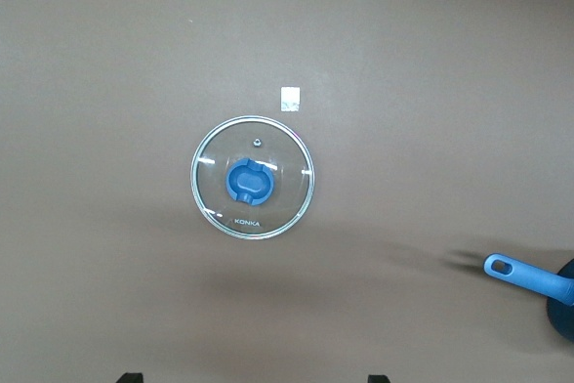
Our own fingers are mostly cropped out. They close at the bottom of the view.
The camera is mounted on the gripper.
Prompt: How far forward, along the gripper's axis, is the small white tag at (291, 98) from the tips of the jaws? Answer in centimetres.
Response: 36.0 centimetres

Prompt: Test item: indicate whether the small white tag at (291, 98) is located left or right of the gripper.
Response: Right

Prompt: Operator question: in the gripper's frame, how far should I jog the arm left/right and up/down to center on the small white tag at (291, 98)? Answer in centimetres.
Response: Right: 2.3 centimetres, up: 21.9 centimetres

